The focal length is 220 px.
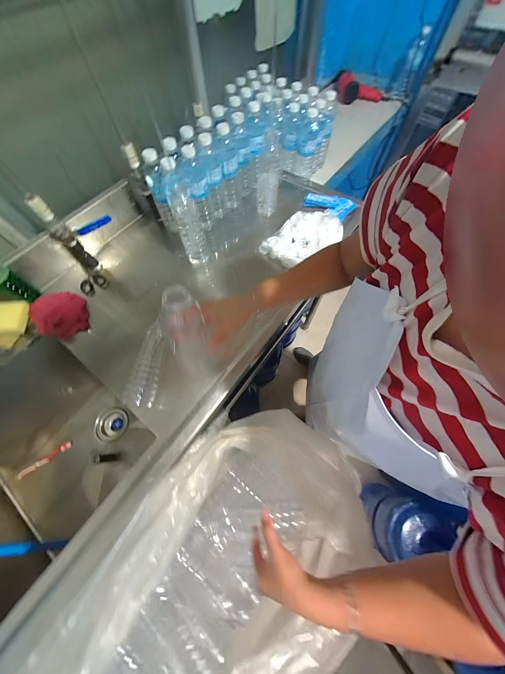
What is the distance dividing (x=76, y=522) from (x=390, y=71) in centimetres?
219.6

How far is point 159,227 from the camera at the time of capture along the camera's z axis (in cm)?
69.6

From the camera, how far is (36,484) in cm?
71.9

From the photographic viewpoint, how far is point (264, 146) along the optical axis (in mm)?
657

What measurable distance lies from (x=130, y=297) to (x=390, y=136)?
154.5 cm

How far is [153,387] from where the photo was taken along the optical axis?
47.6 centimetres

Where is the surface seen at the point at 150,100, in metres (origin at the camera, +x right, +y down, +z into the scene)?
(-0.426, -0.985, 0.907)

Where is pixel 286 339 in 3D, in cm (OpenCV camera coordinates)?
(22.0, 1.5, 140.9)

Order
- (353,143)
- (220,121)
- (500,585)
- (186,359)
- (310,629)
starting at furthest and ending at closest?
(353,143) → (220,121) → (186,359) → (310,629) → (500,585)

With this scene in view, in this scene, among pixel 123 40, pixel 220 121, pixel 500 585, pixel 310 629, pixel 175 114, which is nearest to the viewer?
pixel 500 585

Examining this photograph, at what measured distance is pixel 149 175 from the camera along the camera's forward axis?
562 mm

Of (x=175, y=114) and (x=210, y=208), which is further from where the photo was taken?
(x=175, y=114)

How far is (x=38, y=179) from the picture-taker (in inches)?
24.06

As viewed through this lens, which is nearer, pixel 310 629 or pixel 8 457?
pixel 310 629

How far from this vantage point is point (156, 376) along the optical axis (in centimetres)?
47.9

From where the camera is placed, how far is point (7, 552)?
1.734 ft

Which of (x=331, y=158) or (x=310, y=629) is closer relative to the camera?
(x=310, y=629)

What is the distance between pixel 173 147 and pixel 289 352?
1.16 meters

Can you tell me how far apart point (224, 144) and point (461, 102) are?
77.51 inches

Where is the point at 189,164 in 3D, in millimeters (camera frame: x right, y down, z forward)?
(-159, -432, 546)

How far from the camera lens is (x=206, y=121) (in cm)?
56.6

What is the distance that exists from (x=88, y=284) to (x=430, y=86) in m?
1.63

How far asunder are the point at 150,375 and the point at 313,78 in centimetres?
166.0
